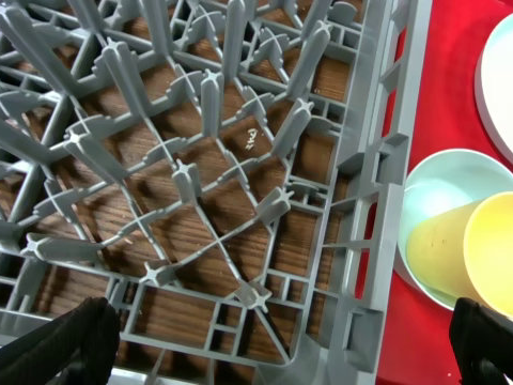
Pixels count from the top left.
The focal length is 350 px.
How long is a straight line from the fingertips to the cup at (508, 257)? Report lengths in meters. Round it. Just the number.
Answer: 0.21
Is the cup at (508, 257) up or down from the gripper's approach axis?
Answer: down
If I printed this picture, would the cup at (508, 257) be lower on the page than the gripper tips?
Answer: no
